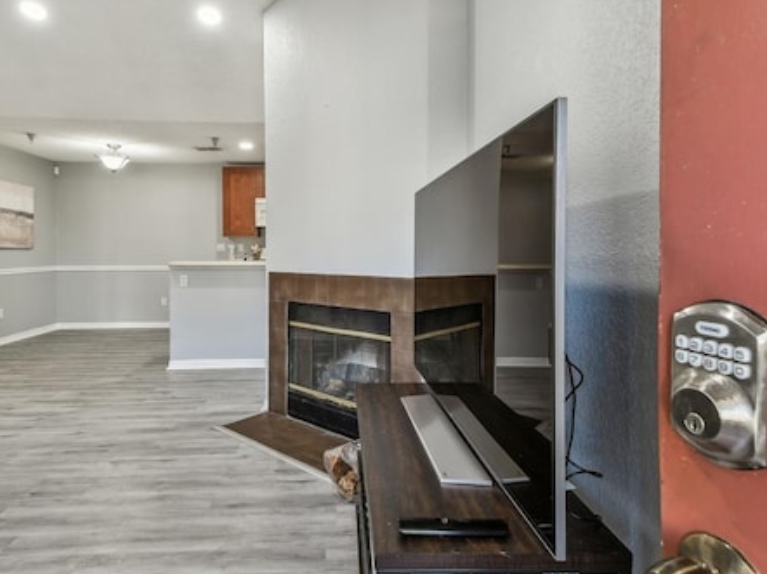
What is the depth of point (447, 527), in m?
0.842
